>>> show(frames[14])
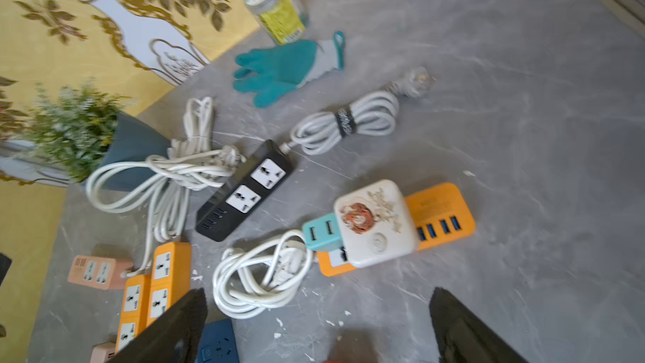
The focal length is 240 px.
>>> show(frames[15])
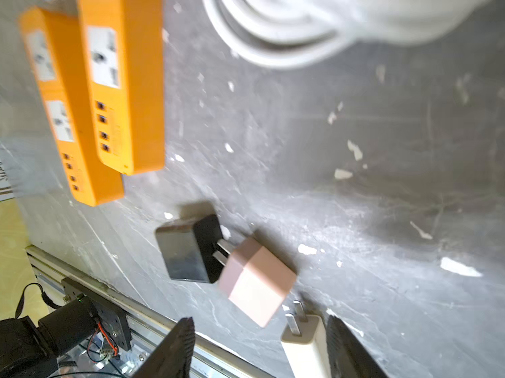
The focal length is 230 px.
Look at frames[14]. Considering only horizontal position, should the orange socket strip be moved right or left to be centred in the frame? left
